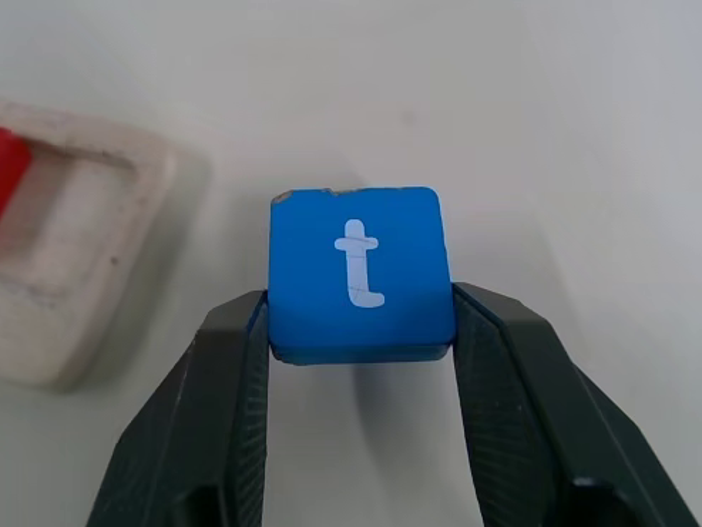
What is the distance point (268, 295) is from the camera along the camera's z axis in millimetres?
96

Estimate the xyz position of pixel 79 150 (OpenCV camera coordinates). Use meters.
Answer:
(-0.065, -0.027, 0.132)

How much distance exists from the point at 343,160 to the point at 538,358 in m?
0.077

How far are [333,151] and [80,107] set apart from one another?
0.066 meters

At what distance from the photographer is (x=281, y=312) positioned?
9.5 centimetres

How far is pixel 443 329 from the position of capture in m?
0.094

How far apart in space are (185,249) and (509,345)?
78 mm

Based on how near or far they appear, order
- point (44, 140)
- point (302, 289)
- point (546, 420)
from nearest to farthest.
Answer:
1. point (546, 420)
2. point (302, 289)
3. point (44, 140)

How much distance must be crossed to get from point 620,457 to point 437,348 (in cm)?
3.7

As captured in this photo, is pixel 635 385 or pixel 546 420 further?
pixel 635 385

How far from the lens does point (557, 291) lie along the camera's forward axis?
0.390ft

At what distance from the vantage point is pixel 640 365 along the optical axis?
0.365 feet

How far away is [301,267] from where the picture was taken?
0.099 metres

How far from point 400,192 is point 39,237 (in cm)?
8.2

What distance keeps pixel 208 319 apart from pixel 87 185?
0.217 ft

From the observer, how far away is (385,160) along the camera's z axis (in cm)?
13.4

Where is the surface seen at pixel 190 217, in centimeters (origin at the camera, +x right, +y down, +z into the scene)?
(-3.7, -1.1, 12.8)

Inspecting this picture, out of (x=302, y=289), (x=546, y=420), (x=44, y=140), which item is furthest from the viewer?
(x=44, y=140)

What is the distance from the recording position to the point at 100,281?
119mm

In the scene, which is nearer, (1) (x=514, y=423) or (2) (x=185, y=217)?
(1) (x=514, y=423)

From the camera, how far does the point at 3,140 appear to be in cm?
12.9

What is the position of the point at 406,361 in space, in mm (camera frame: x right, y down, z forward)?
(10, 17, 100)
